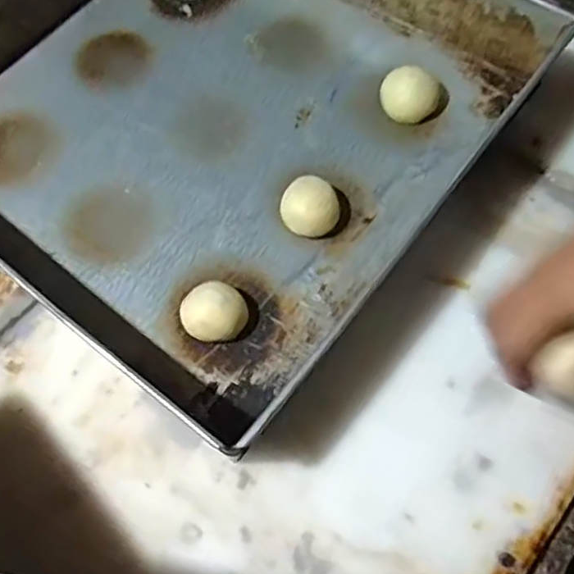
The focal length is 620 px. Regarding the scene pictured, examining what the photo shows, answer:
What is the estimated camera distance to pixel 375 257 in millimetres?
478

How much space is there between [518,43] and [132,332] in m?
0.390

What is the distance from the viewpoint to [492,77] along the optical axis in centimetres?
55.1

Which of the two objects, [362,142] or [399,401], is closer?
[399,401]

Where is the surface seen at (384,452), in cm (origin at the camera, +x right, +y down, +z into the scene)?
(6.3, 10.9, 42.0)

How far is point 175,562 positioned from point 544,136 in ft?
1.458

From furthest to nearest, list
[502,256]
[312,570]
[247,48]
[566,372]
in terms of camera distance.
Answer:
[247,48], [502,256], [312,570], [566,372]

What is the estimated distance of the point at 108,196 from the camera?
495 mm

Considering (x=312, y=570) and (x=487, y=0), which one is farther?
(x=487, y=0)

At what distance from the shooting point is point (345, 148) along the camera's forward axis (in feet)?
1.715

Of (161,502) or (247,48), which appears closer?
(161,502)

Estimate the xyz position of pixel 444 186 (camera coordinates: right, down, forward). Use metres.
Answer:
(0.122, -0.079, 0.504)

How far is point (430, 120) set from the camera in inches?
20.75

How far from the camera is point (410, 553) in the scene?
39.7cm

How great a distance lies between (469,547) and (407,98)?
0.332 m

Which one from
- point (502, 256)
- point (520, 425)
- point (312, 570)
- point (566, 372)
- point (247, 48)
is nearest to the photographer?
point (566, 372)

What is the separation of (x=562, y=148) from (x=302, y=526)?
37.3cm

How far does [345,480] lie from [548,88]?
38.5 cm

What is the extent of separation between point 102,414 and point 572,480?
312mm

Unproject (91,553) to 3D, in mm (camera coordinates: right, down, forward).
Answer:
(-125, 171, 385)

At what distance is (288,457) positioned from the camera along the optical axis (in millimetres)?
416

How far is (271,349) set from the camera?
0.446 meters

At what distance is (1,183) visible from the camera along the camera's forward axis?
493 millimetres
